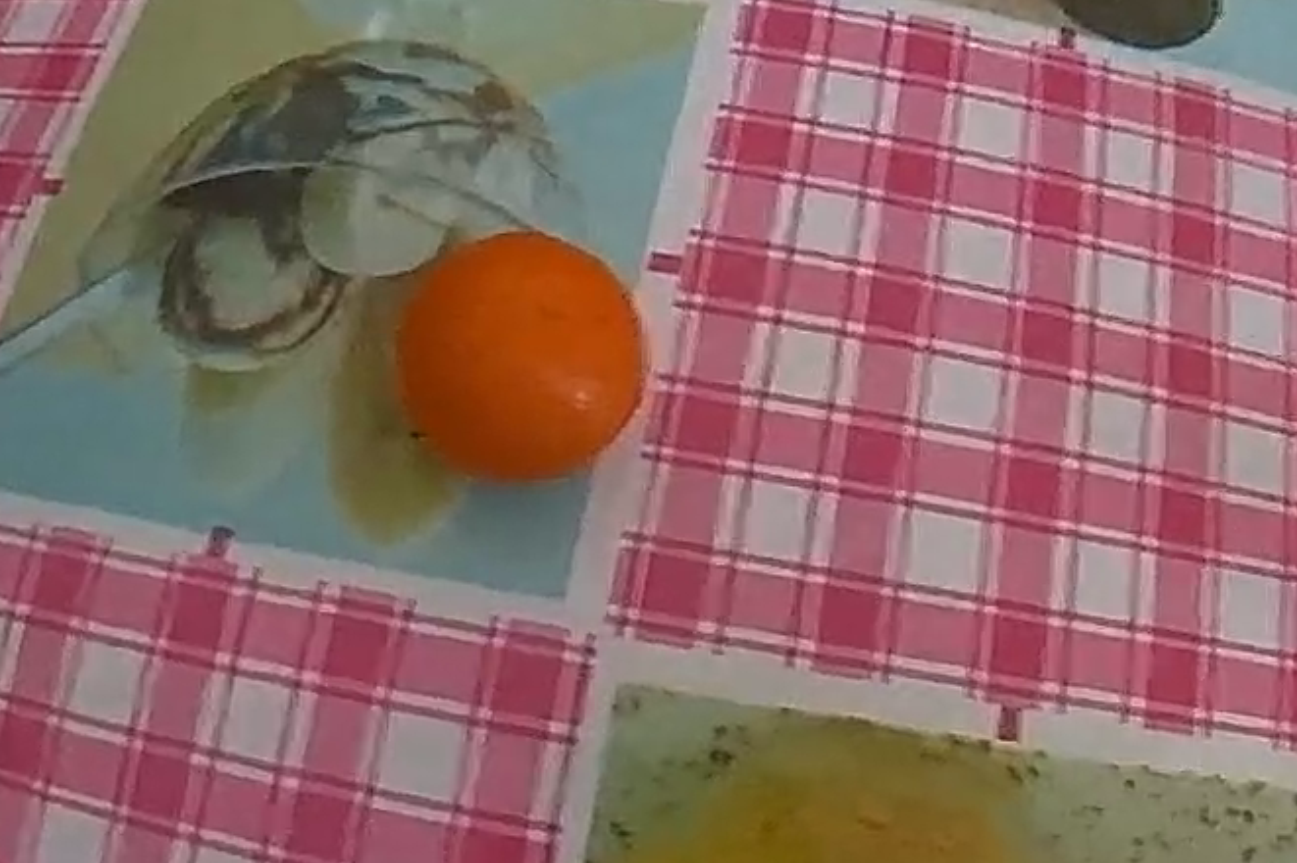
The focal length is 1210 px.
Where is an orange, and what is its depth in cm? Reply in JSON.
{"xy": [520, 346], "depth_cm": 16.1}
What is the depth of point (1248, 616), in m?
0.185
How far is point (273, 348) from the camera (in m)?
0.188
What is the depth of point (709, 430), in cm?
18.8
